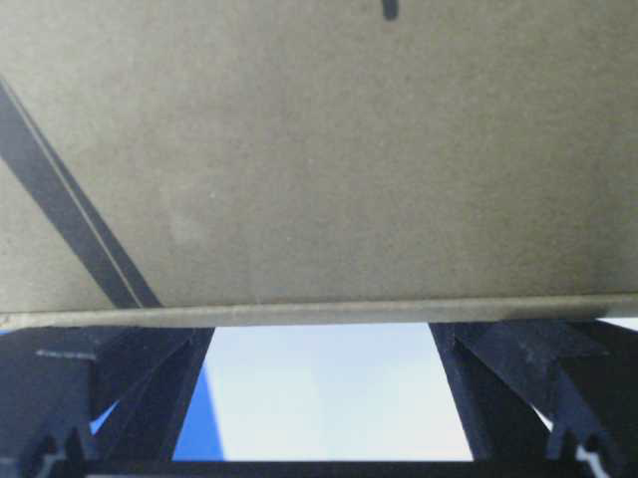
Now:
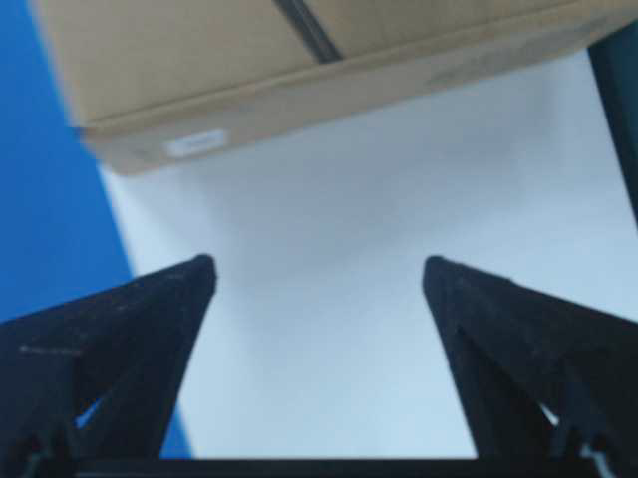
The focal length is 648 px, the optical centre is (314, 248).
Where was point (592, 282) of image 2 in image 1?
out of view
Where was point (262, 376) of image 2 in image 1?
[333, 379]
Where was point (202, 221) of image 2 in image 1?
hidden
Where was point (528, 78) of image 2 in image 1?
out of view
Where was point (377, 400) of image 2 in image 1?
[444, 422]
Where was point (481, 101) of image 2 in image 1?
out of view
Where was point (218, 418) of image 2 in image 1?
[283, 407]
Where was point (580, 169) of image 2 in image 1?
out of view
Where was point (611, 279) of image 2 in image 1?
out of view
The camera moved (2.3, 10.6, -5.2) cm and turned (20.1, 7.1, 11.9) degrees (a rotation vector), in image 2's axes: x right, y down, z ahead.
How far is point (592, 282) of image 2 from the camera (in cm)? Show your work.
Same point in image 1: out of view, so can't triangulate
Estimated depth ~ 36.4 cm
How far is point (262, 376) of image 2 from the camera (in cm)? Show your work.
Same point in image 1: (333, 379)
Lens distortion: small
Corrected for the turn = (333, 379) rotated by (-20.1, -7.1, -11.9) degrees = (306, 645)
Shift in y = 645 - 376 = 269 px
Pixels from centre = 645 - 248 = 397 px
Depth = (focal length * move down - pixels from centre * move ahead) / shift = (648 * 10.6 - 397 * (-5.2)) / 269 = (6868.8 - (-2064.4)) / 269 = 8933.2 / 269 = 33.2 cm
